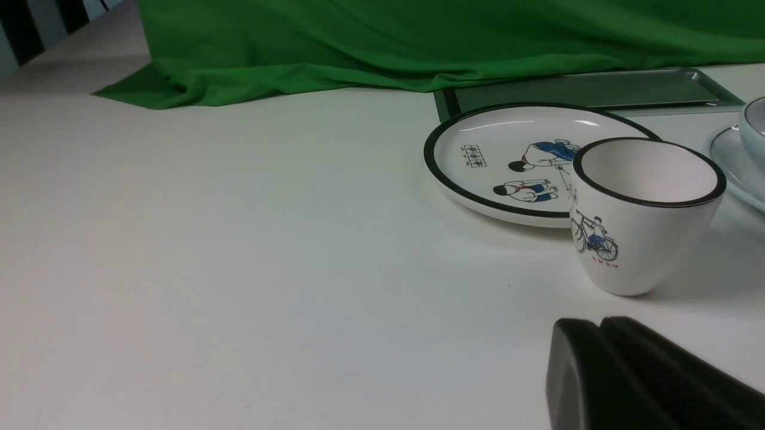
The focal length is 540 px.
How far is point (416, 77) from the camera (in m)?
0.614
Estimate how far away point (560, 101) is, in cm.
55.4
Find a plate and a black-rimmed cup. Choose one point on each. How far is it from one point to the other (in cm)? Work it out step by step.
Plate: at (500, 151), depth ~ 46.9 cm
Black-rimmed cup: at (646, 184), depth ~ 32.5 cm
Gap in the image plane ~ 6.8 cm
Depth gap = 46.9 - 32.5 = 14.4 cm
Distance = sqrt(gap in the image plane**2 + depth gap**2) = sqrt(6.8**2 + 14.4**2) = 15.9 cm
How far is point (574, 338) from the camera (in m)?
0.105
